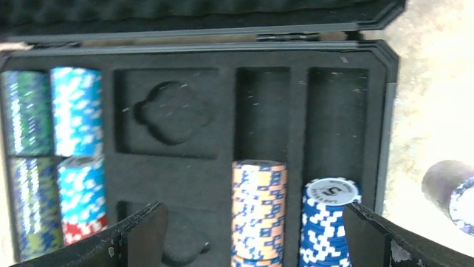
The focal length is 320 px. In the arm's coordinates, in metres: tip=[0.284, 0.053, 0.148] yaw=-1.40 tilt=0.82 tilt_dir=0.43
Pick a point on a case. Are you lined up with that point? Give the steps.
Case: pixel (281, 97)
Where the gripper would land if lowered vertically: (285, 185)
Error right in the image ≈ -0.008 m
Error up in the image ≈ 0.064 m
Image right, in the arm's axes = (cos(yaw), sin(yaw)) = (cos(-1.40), sin(-1.40)) = (0.170, -0.985)
Image up, in the arm's axes = (-sin(yaw), cos(yaw)) = (0.985, 0.170)
Move = error right * image right + error up * image up = -0.008 * (0.170, -0.985) + 0.064 * (0.985, 0.170) = (0.062, 0.019) m
New position = tip + move = (0.284, 0.053) + (0.062, 0.019) = (0.346, 0.072) m
Distance to move = sqrt(0.062^2 + 0.019^2) = 0.065 m
Lined up (within 0.02 m)? 0.065 >= 0.02, so no
